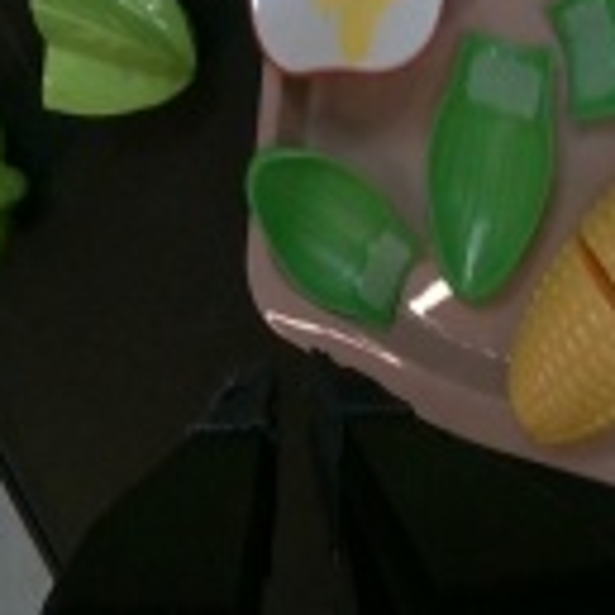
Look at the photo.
What distance separates point (507, 598) from the camera? Tell me briefly.
From the viewpoint of this photo, point (507, 598) is 7.5 cm away.
Distance of point (164, 536) relative to point (493, 526)? Tell me briefly.
As the crow flies, point (493, 526) to point (164, 536) is 3.7 cm.
How far does the camera sit from point (164, 536)? Tell me briefly.
The range from the camera to point (164, 536) is 8.5 cm.
Calculate the distance from point (97, 612) to point (450, 555). Tell me briefly.
Point (450, 555) lies at a distance from point (97, 612) of about 3.7 cm.
